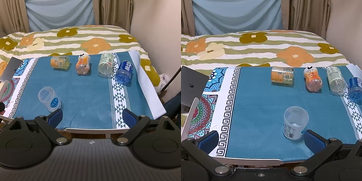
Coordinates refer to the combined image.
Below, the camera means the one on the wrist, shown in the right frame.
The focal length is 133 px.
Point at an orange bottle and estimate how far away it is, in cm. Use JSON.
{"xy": [313, 81], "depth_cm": 43.3}
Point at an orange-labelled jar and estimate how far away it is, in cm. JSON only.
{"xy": [283, 75], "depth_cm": 46.1}
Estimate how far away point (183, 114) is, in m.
0.66
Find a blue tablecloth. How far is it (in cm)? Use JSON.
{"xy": [263, 106], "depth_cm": 43.4}
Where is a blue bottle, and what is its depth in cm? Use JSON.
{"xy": [356, 89], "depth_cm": 39.5}
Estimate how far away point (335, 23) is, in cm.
114.1
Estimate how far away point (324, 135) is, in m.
0.35
